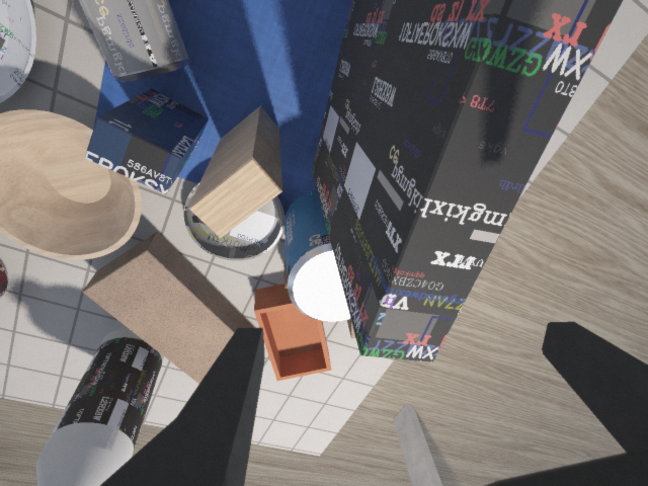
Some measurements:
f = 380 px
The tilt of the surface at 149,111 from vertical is 0°.
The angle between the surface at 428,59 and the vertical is 0°.
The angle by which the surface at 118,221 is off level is 51°.
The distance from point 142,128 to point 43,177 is 15.9 centimetres.
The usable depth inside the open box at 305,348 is 3.1 centimetres.
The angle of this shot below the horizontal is 59°.
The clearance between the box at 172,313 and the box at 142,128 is 9.5 centimetres.
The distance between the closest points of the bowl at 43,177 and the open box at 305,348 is 13.3 centimetres.
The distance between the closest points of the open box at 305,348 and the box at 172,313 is 0.9 centimetres.
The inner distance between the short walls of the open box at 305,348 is 9.7 centimetres.
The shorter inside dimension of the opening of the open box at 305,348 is 5.4 centimetres.
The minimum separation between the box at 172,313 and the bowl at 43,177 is 1.8 centimetres.
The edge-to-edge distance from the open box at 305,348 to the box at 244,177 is 14.3 centimetres.
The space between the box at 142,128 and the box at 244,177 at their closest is 1.5 centimetres.
